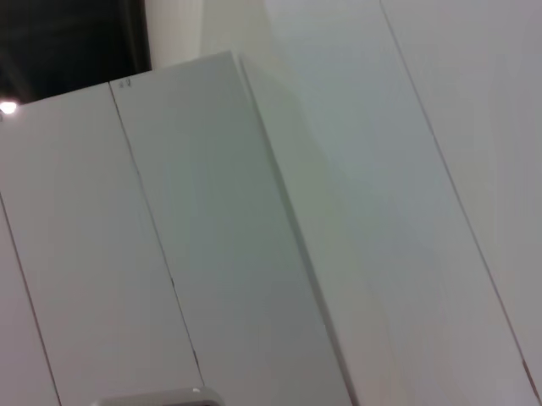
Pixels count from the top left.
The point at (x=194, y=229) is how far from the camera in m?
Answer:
1.48 m
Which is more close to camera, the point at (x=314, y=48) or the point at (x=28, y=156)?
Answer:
the point at (x=314, y=48)
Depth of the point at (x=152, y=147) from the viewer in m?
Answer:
1.50 m
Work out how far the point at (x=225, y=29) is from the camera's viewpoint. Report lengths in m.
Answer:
1.56 m
